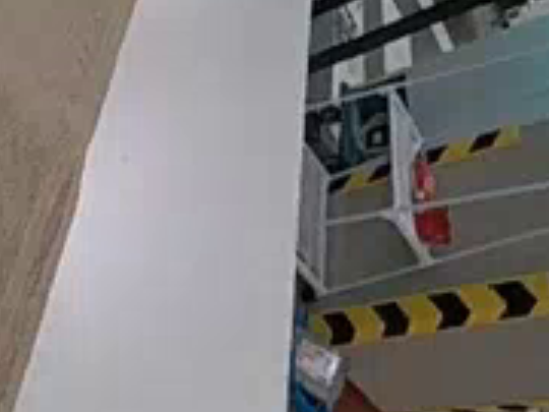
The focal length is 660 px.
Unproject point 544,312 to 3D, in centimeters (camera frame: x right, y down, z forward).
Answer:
(79.6, 32.3, 212.1)

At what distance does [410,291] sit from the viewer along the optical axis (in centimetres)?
229.3

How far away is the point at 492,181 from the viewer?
2.42 metres

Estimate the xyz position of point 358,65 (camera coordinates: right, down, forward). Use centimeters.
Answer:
(41.0, -71.7, 352.4)

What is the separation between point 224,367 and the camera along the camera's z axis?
1.290 ft

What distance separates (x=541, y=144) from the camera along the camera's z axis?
7.892 feet

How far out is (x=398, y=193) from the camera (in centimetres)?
209.4

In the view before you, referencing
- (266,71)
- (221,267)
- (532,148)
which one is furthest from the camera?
(532,148)

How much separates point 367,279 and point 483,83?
2.908 ft

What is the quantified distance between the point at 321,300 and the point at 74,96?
2170 millimetres

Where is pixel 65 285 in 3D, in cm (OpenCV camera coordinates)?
(-9.6, 3.6, 29.3)

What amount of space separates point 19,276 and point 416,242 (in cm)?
197.5

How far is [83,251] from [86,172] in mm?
43

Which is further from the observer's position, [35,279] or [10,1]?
[10,1]

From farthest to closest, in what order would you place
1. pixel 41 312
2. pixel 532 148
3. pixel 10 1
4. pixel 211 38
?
pixel 532 148
pixel 211 38
pixel 10 1
pixel 41 312

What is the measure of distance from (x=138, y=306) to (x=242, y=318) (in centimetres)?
10.5

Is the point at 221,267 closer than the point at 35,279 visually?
No

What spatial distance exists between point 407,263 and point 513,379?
608 mm

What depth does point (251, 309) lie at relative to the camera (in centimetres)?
43.9

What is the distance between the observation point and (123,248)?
0.34 meters

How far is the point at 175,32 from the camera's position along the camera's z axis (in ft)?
1.47

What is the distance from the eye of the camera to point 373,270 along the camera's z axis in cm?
240.4

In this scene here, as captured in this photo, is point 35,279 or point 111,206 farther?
point 111,206
